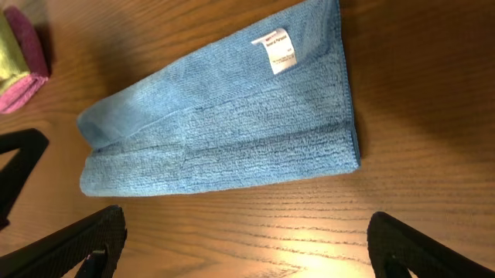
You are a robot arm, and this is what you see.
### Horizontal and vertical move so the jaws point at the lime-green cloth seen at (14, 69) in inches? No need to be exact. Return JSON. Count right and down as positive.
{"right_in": -13, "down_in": -1}

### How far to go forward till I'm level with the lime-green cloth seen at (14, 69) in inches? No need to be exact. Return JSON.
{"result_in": 11}

